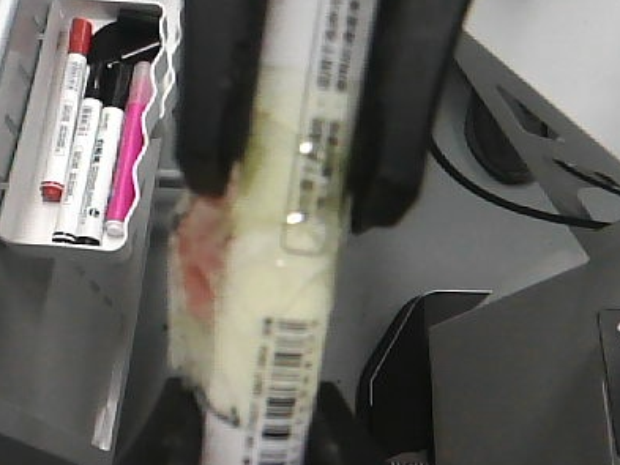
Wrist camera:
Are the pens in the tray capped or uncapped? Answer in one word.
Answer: Capped
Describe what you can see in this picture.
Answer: A black gripper is around a pale yellow and white item with a barcode label, with a white tray of pens at the upper left and grey and black surfaces behind.
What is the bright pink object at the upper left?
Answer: A pink marker or highlighter
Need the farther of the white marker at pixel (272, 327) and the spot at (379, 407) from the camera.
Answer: the spot at (379, 407)
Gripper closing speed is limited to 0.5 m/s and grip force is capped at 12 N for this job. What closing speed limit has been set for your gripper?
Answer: 0.5 m/s
